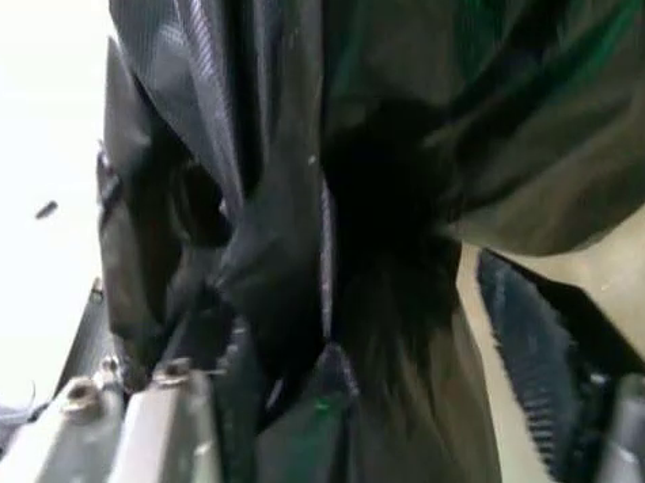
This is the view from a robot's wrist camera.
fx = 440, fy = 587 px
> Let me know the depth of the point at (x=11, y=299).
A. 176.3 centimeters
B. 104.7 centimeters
B. 104.7 centimeters
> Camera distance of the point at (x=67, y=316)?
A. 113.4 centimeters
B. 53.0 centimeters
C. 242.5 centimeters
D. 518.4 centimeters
A. 113.4 centimeters
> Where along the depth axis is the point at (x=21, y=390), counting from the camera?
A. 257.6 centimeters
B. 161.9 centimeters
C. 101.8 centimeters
C. 101.8 centimeters
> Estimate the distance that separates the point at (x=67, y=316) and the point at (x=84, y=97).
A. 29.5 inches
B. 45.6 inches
A. 29.5 inches
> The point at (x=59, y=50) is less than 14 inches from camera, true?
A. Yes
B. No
B. No
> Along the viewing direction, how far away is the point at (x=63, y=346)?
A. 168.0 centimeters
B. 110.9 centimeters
B. 110.9 centimeters
